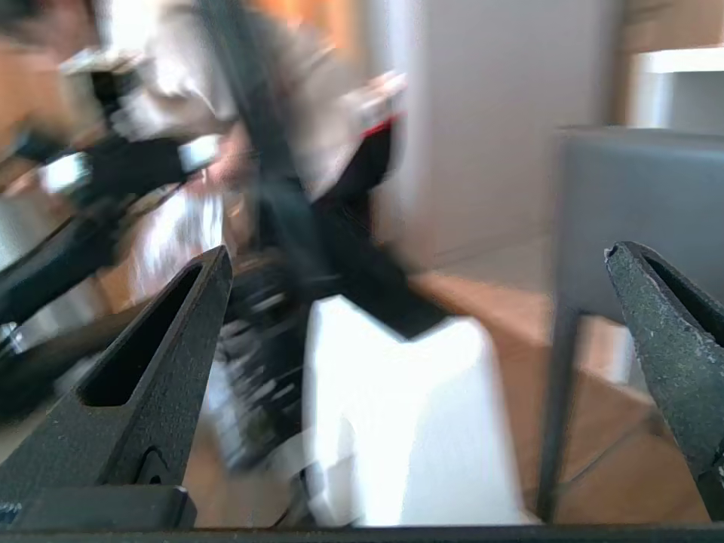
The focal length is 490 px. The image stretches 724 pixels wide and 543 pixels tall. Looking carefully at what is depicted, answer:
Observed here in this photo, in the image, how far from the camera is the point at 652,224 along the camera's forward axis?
55.2 centimetres

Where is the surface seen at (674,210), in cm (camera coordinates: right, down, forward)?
(34.8, -6.8, 52.5)

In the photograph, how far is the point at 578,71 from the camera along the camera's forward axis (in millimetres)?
2113

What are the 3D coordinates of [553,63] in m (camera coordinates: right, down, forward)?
(0.821, -0.888, 2.047)

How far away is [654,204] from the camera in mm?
544

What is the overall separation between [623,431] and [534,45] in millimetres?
1557

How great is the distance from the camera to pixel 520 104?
6.682 feet

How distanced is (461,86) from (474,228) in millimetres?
599

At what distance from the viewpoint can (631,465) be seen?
1.07 meters

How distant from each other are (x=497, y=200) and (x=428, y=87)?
59.9cm

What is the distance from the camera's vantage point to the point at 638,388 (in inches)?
50.57

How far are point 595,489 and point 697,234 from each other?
2.432ft

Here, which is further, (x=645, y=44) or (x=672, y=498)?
(x=645, y=44)

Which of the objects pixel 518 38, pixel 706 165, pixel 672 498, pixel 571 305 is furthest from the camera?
pixel 518 38

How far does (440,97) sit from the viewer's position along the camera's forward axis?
1.87m

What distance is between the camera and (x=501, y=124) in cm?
202.8

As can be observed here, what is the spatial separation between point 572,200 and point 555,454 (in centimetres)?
45.6

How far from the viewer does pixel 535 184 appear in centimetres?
220.7

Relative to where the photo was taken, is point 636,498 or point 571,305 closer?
point 571,305

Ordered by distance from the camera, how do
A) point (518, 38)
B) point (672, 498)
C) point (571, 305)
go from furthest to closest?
1. point (518, 38)
2. point (672, 498)
3. point (571, 305)

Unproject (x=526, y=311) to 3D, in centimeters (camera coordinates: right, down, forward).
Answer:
(59.5, 14.6, 173.5)

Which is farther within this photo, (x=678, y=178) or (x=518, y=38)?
(x=518, y=38)

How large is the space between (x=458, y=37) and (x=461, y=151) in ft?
1.40
